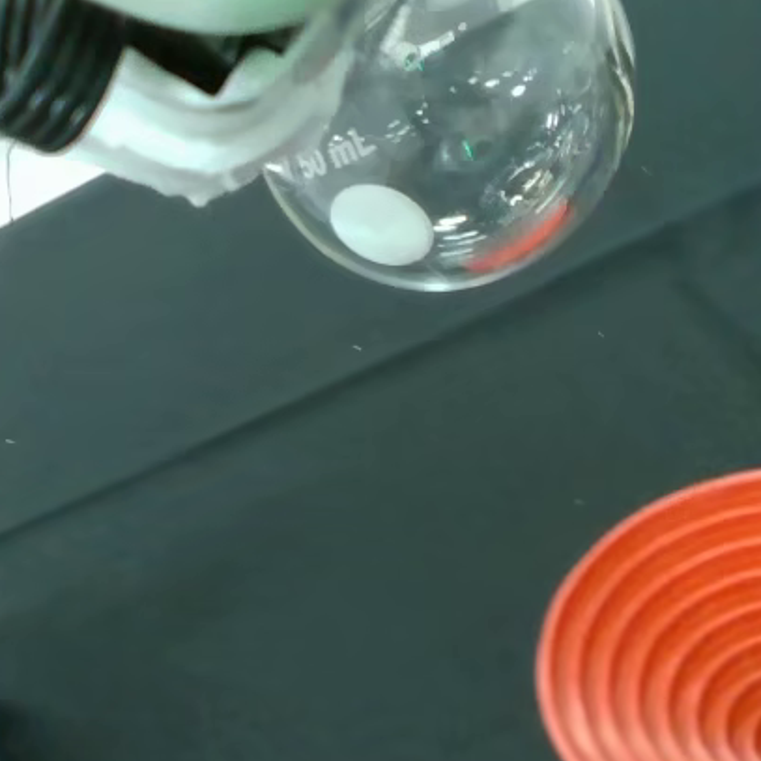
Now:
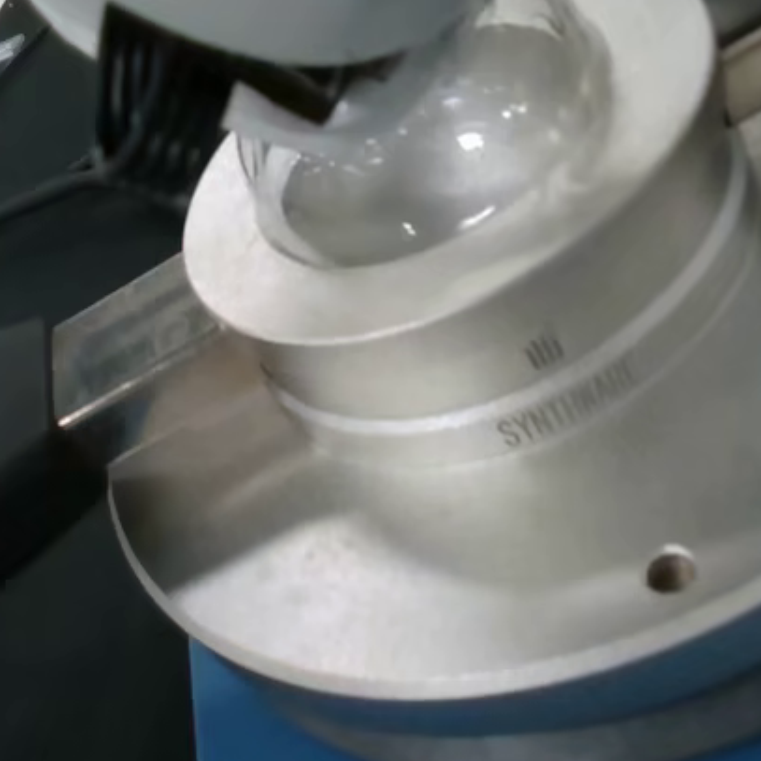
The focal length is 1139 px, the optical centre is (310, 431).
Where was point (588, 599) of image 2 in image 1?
out of view
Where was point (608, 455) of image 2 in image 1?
out of view
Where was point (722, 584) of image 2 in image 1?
out of view
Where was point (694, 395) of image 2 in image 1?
out of view
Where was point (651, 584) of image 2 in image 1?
out of view
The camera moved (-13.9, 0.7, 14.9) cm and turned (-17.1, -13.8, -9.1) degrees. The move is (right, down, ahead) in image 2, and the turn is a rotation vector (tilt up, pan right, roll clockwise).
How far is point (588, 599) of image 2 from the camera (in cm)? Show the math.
Same point in image 1: out of view, so can't triangulate
Depth by eye ≈ 13.2 cm
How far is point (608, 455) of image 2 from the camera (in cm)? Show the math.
Same point in image 1: out of view, so can't triangulate
Depth by eye ≈ 14.3 cm
